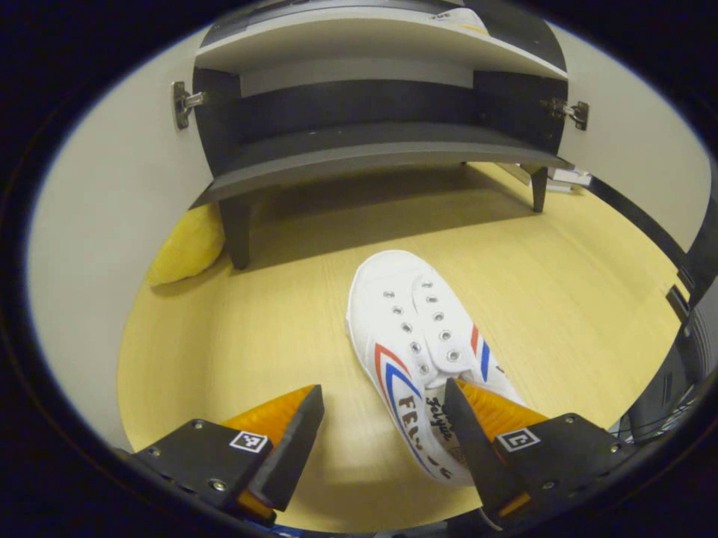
Q1. What depth would a depth sensor at the camera report for the point at column 577, row 335? [centimeters]
A1. 16 cm

Q2. Range to the wooden floor @ column 263, row 329? [centimeters]
A2. 22 cm

Q3. What's the z-distance of the white shoe @ column 420, row 351 from the camera? [centimeters]
A3. 14 cm

Q4. what depth is the point at column 480, row 300 at
[centimeters]
A4. 21 cm

Q5. What depth does the camera see the point at column 477, row 265 at? [centimeters]
A5. 24 cm

Q6. How far is the point at column 545, row 311 from where the picture was taken? [centimeters]
A6. 19 cm

Q7. Find the real distance, not the image one, between the point at column 252, row 323 and the white shoe @ column 420, row 351. [centimeters]
A7. 17 cm

